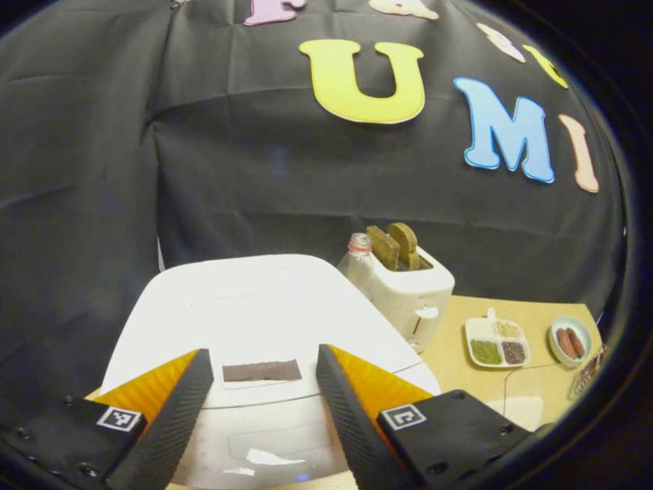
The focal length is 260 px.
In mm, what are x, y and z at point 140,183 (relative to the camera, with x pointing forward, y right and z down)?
(598, -564, -228)

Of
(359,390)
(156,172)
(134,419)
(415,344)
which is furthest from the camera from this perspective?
(156,172)

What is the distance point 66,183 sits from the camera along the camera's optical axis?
34.7cm

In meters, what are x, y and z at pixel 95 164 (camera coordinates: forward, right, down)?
(0.425, -0.605, -0.262)

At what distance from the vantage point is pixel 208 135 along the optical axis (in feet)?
2.003

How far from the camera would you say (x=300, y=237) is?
69.4cm

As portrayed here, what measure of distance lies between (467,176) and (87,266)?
3.525 feet

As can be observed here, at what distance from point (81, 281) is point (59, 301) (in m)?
0.095

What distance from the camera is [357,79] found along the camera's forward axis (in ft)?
1.759

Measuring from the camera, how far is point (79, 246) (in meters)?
0.412

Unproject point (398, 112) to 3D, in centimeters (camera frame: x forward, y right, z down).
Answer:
(54.6, 20.9, -37.8)

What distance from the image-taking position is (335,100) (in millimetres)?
555

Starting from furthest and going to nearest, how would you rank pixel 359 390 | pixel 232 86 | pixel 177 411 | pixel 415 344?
pixel 232 86 > pixel 415 344 > pixel 359 390 > pixel 177 411

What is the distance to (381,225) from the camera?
0.661m

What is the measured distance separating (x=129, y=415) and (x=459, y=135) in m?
0.782

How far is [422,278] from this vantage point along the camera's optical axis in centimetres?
37.6

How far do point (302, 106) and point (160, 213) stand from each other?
0.612 metres

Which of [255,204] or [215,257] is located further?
[215,257]

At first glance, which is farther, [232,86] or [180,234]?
[180,234]

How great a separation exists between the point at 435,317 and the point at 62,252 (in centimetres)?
83.2

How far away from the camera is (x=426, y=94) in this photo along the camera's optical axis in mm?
525

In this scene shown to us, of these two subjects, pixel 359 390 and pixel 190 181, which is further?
pixel 190 181

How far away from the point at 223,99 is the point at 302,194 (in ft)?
1.315
